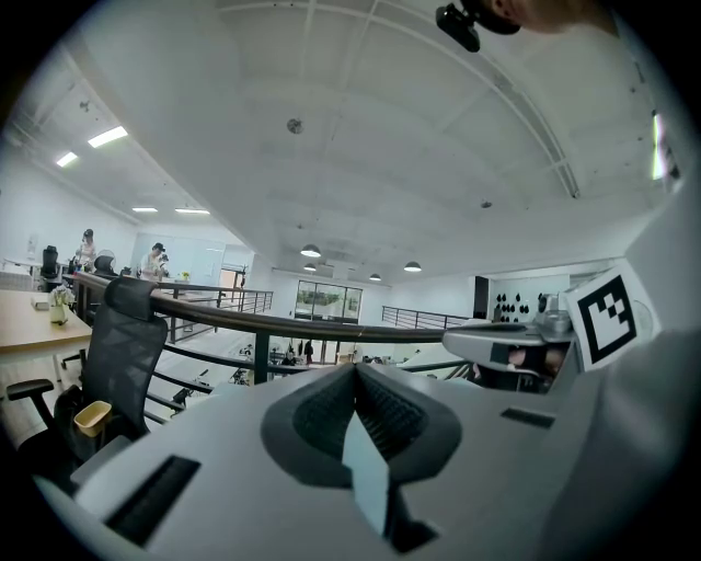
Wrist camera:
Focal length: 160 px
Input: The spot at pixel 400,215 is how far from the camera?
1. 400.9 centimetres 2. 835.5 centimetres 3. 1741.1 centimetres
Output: 1.
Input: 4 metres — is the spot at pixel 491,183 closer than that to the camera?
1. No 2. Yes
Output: 2.
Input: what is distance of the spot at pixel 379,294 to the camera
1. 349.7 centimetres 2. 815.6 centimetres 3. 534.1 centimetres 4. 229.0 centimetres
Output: 2.
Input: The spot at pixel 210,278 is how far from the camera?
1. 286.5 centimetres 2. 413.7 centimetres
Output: 2.
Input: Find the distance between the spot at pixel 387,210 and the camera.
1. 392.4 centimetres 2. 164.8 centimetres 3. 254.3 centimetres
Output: 1.
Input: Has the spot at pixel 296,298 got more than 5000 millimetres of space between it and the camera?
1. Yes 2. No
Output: 1.
